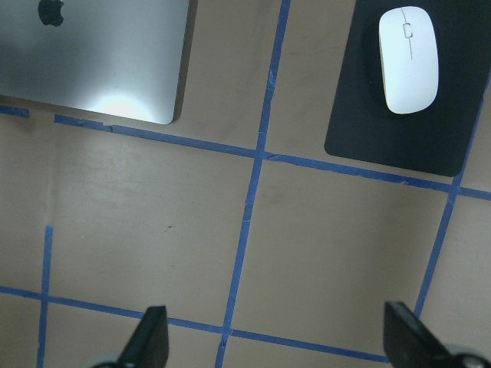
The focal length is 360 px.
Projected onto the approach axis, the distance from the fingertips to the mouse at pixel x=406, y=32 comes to 23.6 centimeters.
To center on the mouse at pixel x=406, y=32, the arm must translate right.
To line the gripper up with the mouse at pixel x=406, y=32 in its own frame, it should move 15.5 centimeters right and 19.2 centimeters up.
